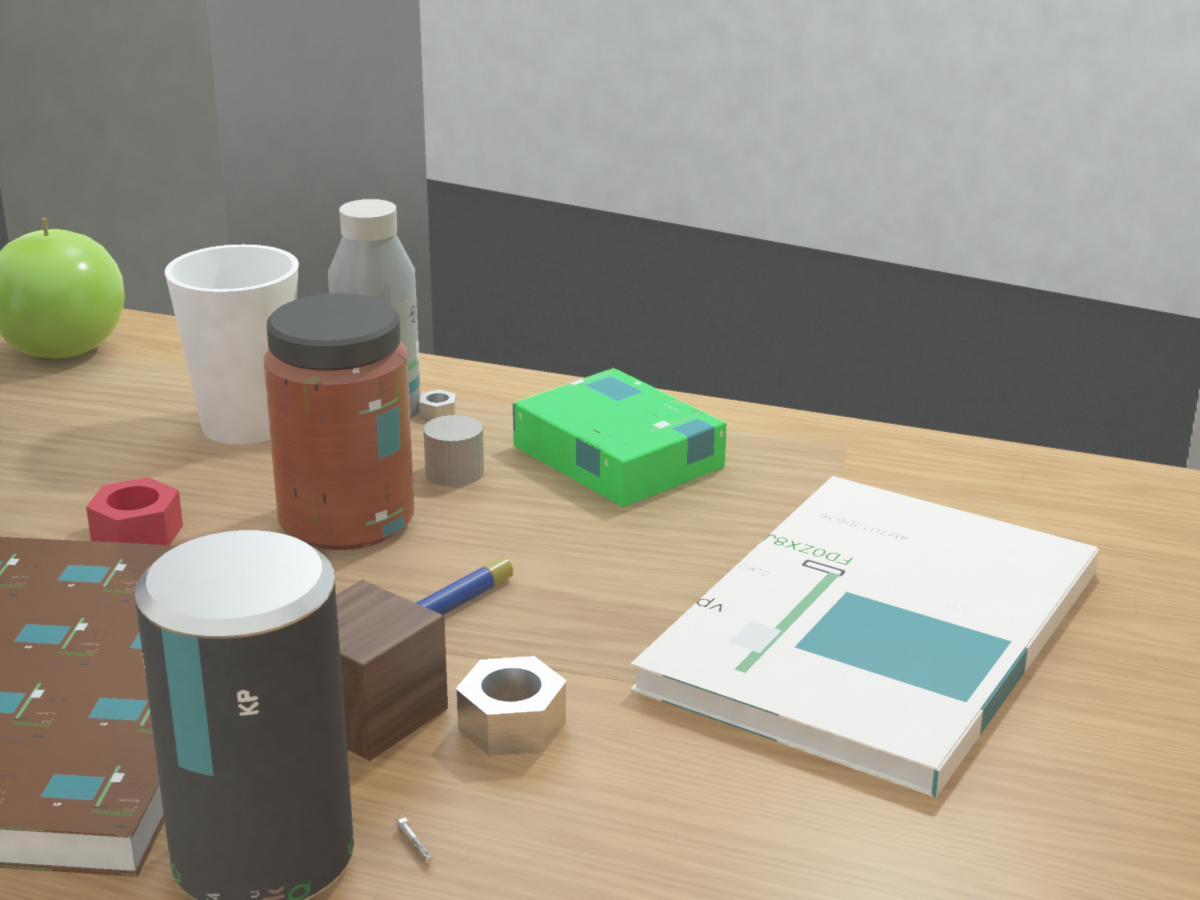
The distance from the camera to the nut at x=135, y=513 is 0.837 m.
From the lens, the cap at x=454, y=450 is about 0.898 m away.
Depth-wise, of the point at x=1091, y=223 and the point at x=98, y=318, the nearer is the point at x=98, y=318.
The camera is separated from the cup at x=230, y=332 by 0.912 m.
The distance between the lens and the box at x=619, y=436 is 0.900 m.
Of the point at x=190, y=342 and the point at x=970, y=174, the more distant from the viewpoint is the point at x=970, y=174.
Seen from the camera, the point at x=989, y=600 lies at a depth of 0.784 m.
In this photo, of the point at x=142, y=714 and the point at x=359, y=239, the more distant one is the point at x=359, y=239.
